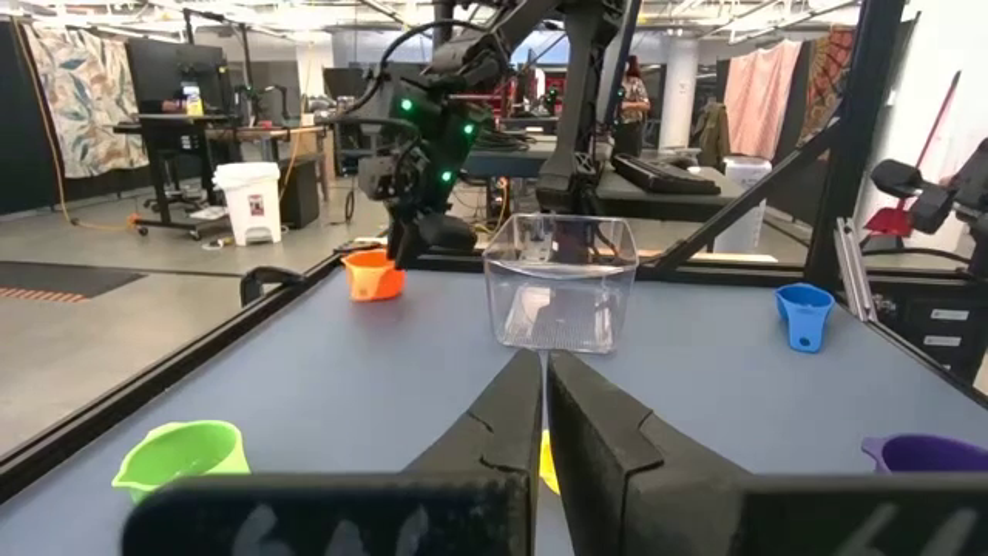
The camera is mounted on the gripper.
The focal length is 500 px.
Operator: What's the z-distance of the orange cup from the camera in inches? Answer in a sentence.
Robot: From the lens, the orange cup is about 25.9 inches away.
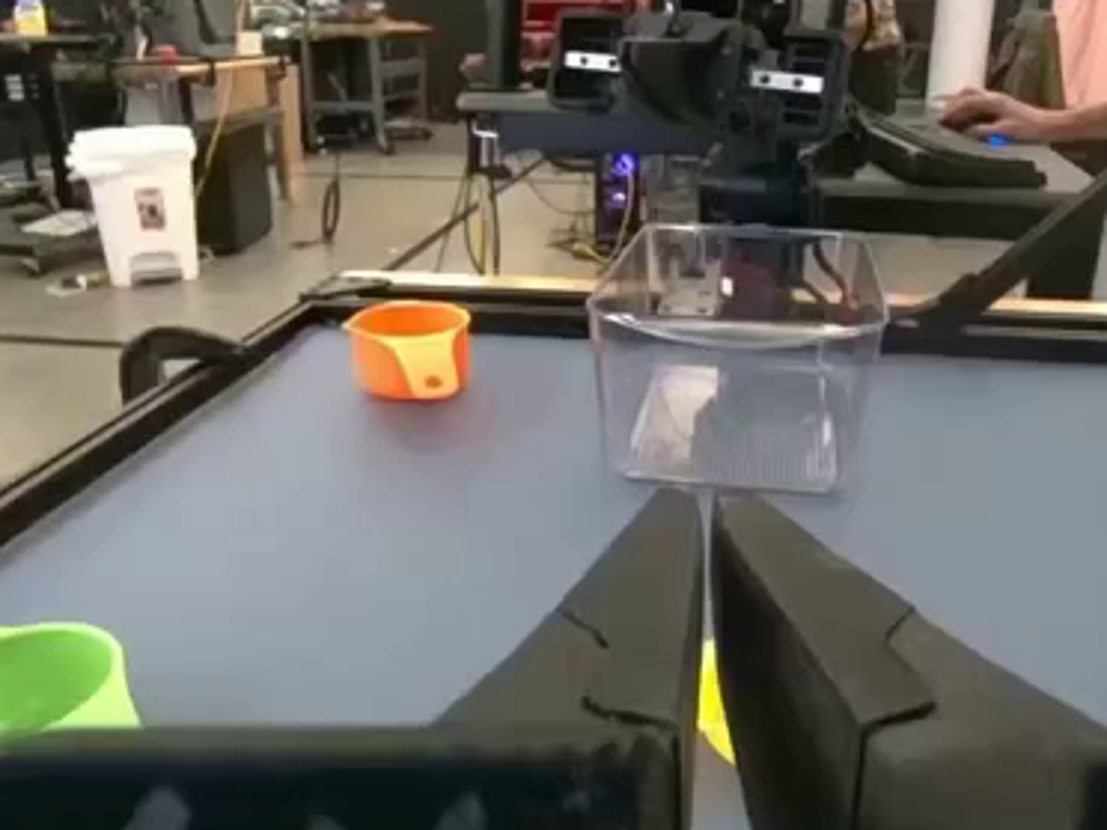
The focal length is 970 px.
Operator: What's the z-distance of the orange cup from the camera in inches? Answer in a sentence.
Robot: From the lens, the orange cup is about 28.2 inches away.
